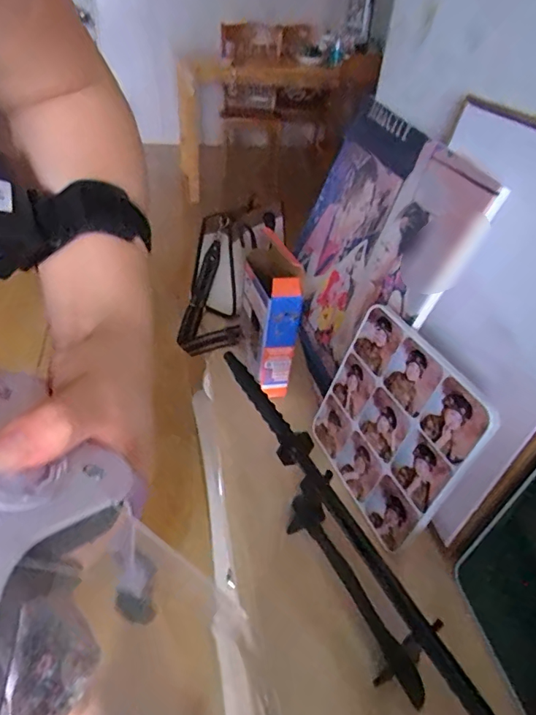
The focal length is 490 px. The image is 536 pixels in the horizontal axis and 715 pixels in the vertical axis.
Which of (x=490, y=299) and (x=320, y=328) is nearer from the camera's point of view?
(x=490, y=299)

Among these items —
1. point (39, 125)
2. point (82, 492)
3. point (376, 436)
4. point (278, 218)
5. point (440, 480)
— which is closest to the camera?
point (82, 492)

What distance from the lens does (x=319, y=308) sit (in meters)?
0.980

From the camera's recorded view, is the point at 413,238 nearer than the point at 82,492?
No

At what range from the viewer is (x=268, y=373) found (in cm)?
84.4

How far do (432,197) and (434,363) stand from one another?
0.266 m

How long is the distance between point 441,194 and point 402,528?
0.464 meters

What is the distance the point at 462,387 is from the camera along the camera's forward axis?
572 millimetres

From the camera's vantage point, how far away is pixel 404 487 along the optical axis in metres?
0.631

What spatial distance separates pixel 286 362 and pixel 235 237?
1.047 ft

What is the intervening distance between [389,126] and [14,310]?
2.611ft

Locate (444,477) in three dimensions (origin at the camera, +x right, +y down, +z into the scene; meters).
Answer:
(0.209, 0.142, 0.579)

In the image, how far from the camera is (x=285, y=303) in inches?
30.21

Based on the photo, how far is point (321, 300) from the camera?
0.978m

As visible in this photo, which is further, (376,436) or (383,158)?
(383,158)

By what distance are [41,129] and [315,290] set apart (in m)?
0.763

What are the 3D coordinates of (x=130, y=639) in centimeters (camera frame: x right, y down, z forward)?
(-23.9, 48.8, 84.7)

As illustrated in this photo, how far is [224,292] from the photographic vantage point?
1.074m

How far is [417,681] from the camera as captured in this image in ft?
1.677

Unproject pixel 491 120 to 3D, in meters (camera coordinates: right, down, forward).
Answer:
(0.295, -0.311, 0.643)

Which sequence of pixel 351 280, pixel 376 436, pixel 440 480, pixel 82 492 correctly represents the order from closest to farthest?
pixel 82 492 → pixel 440 480 → pixel 376 436 → pixel 351 280

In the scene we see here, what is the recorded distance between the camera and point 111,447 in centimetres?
20.8

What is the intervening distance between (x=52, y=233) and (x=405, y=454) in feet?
1.668
